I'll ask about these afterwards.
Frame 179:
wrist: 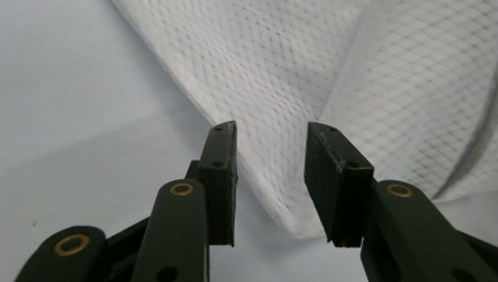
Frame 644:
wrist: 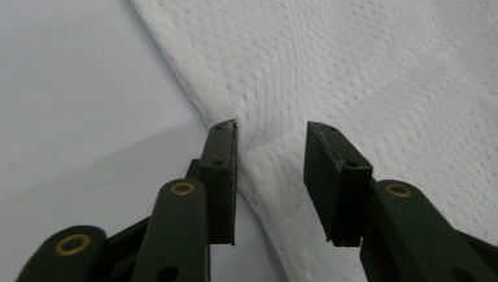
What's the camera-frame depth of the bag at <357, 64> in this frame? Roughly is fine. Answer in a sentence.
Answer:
The distance from the camera to the bag at <357, 64> comes out to 168 millimetres.
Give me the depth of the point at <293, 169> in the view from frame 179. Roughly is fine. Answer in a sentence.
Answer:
Along the camera's viewing axis, the point at <293, 169> in the view from frame 179 is 164 millimetres out.
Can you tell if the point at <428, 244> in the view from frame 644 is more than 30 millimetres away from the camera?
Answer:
Yes
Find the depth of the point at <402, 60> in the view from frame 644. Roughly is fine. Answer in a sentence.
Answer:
Relative to the camera, the point at <402, 60> in the view from frame 644 sits at a depth of 181 millimetres.
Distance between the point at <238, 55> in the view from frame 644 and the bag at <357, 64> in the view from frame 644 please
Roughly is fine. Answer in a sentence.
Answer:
The vector from the point at <238, 55> in the view from frame 644 to the bag at <357, 64> in the view from frame 644 has a length of 76 millimetres.
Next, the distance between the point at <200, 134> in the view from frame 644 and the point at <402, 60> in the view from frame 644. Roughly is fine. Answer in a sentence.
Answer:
The real-world distance between the point at <200, 134> in the view from frame 644 and the point at <402, 60> in the view from frame 644 is approximately 137 millimetres.
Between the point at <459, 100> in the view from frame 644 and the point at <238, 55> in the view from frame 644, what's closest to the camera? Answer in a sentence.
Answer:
Between the point at <459, 100> in the view from frame 644 and the point at <238, 55> in the view from frame 644, the lens is nearest to the point at <238, 55> in the view from frame 644.
